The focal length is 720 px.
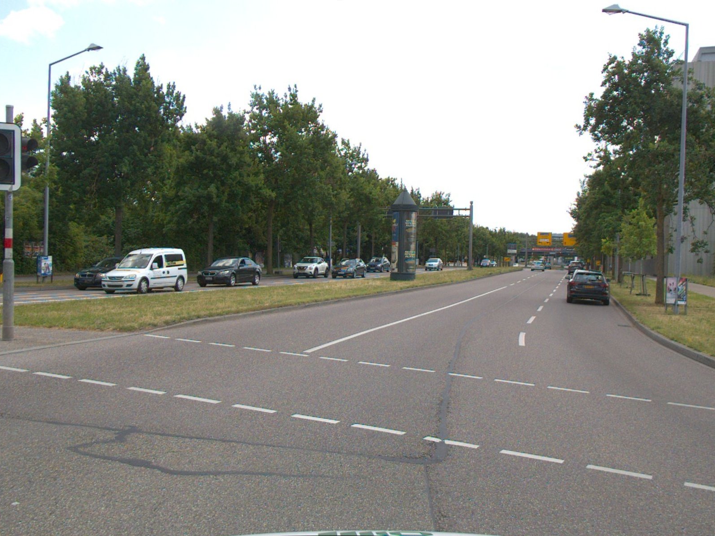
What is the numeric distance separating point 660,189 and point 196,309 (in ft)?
70.6

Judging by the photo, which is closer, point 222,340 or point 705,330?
point 222,340

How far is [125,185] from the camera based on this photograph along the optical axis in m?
35.1

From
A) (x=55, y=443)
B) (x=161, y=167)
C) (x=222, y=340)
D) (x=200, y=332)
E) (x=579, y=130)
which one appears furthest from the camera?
(x=161, y=167)

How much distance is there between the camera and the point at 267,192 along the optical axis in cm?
4818

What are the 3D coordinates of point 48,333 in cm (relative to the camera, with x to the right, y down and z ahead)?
(-518, 105, 1198)

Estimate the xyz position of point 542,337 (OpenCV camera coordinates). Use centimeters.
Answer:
(402, 145, 1583)

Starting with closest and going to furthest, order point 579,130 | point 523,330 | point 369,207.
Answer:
1. point 523,330
2. point 579,130
3. point 369,207

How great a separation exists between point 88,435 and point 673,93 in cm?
2792

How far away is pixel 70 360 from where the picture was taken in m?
9.34

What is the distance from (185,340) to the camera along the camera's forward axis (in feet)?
39.5

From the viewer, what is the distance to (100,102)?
1366 inches

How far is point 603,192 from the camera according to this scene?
187ft

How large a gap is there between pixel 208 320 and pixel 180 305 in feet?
8.09

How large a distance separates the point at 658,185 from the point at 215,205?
90.7 ft

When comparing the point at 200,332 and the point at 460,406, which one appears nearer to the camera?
the point at 460,406

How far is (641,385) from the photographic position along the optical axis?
1009cm

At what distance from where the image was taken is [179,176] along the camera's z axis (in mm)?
45354

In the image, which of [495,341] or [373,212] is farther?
[373,212]

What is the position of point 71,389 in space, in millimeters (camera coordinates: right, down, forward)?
(-3048, 1229, 7602)

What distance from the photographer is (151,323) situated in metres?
13.5

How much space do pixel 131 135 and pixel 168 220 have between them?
36.3 ft

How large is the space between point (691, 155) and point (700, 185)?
2411 mm
